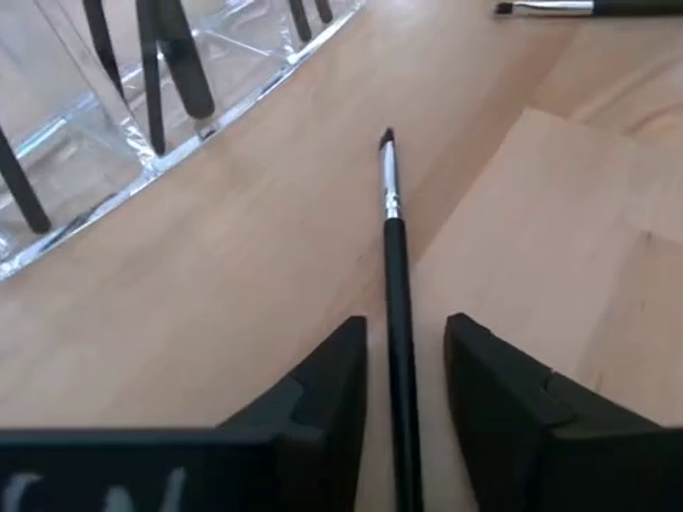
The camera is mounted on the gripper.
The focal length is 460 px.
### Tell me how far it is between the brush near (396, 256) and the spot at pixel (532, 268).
Straight line: 3.5 centimetres.

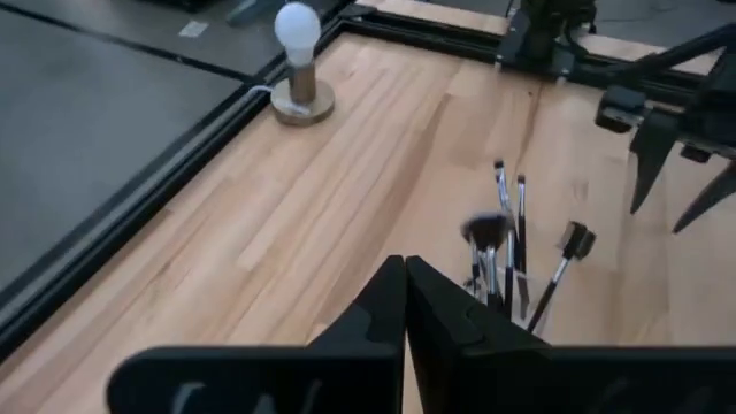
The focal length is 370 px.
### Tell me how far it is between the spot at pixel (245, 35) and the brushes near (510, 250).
Straight line: 256.4 centimetres.

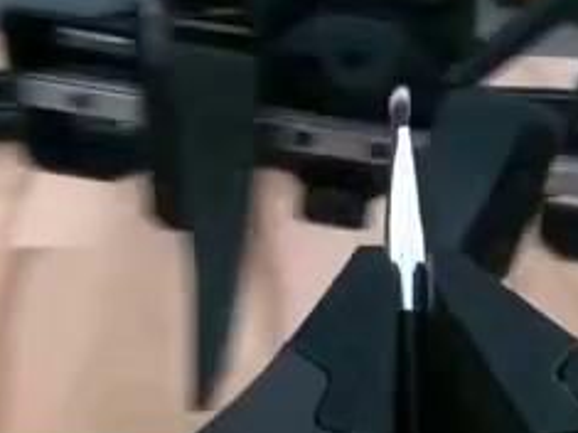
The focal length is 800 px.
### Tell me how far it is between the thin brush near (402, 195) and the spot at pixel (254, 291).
Straight line: 32.9 centimetres.

